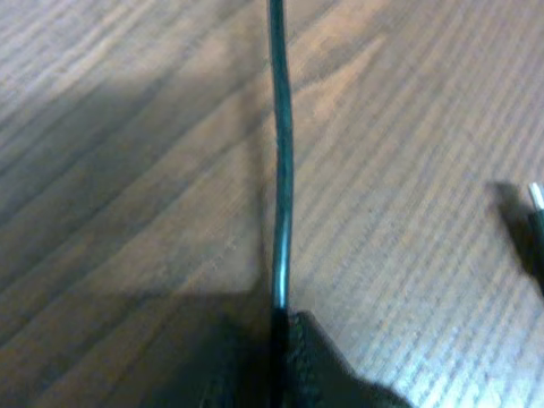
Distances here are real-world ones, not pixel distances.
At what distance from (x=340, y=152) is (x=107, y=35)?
0.315 ft

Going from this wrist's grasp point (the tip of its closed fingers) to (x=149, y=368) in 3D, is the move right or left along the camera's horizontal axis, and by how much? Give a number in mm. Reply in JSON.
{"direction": "left", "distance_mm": 29}

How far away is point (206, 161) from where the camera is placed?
0.117 meters

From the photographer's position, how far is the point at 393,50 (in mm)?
133

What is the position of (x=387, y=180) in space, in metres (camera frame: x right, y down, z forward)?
(0.036, -0.007, 0.116)

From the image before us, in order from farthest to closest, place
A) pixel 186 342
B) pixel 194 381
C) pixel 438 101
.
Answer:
pixel 438 101 → pixel 186 342 → pixel 194 381

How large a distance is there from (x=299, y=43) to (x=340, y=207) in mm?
64

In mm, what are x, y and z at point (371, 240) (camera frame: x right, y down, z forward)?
(29, 11, 109)

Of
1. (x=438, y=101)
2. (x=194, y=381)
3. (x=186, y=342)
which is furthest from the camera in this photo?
(x=438, y=101)

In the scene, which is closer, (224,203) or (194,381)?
(194,381)

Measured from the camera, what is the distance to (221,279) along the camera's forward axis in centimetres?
10.5

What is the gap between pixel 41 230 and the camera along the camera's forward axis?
10.8 cm

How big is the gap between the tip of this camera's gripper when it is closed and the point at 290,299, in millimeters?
13

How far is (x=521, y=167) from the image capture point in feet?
0.387

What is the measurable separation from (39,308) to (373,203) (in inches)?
3.99

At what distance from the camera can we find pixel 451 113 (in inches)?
4.90

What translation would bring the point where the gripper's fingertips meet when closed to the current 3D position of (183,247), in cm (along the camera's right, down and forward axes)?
(-2.3, -2.1, 1.2)

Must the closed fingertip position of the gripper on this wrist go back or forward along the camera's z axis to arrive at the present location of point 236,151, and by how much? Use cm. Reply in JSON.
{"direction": "forward", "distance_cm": 2.3}

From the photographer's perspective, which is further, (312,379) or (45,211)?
(45,211)

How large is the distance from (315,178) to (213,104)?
0.141ft

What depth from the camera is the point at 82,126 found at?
121mm

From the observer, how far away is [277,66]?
0.128 m

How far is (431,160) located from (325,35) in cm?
5.9

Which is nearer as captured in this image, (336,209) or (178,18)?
(336,209)

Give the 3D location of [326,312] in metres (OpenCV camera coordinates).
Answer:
(0.015, 0.030, 0.102)

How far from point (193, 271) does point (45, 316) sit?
4.2cm

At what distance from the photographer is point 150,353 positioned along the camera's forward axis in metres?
0.097
